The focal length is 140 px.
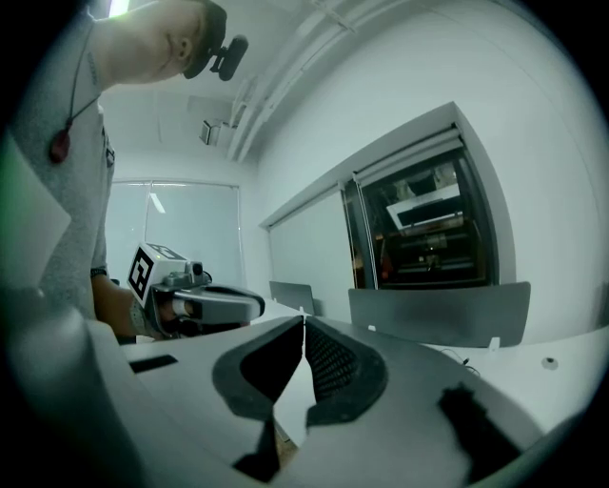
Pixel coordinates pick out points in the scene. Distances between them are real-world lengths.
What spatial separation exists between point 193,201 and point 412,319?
2308mm

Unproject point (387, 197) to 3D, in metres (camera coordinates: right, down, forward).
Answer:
(0.550, -0.318, 0.882)

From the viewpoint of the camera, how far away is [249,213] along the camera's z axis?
1.89 metres

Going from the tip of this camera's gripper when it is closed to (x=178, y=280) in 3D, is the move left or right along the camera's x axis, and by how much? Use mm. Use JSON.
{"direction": "left", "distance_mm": 160}

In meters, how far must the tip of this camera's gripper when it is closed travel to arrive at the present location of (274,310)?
1.30

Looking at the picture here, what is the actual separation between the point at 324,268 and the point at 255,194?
151.5 cm

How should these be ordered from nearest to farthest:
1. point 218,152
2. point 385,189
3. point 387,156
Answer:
point 387,156, point 385,189, point 218,152

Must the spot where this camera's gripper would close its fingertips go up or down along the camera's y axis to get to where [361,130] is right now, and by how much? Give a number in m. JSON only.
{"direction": "up", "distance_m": 0.734}

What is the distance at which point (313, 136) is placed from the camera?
1.02m

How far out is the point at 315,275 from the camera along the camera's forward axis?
1269 mm

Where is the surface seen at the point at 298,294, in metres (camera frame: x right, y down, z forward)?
(-0.076, 0.417, 1.164)

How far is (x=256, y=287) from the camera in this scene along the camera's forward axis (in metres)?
1.78

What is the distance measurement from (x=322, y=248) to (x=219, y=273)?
130.4 cm

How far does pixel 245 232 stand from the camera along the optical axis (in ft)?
6.00

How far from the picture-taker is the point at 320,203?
1211 millimetres

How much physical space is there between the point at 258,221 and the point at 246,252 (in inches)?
17.99

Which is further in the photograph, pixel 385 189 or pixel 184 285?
pixel 385 189

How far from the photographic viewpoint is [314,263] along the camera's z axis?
1278 mm

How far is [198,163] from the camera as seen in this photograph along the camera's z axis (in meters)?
1.54

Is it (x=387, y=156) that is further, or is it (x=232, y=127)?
(x=232, y=127)

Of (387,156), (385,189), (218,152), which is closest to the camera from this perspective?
(387,156)

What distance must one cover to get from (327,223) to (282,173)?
764 millimetres

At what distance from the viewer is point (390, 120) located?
0.55 metres

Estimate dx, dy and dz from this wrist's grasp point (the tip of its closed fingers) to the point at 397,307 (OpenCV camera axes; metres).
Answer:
(0.407, 0.228, 0.441)

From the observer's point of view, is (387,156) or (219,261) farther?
(219,261)

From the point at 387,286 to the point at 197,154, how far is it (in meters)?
2.69

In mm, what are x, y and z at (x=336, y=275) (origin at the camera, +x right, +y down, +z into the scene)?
(226, 246, 1089)
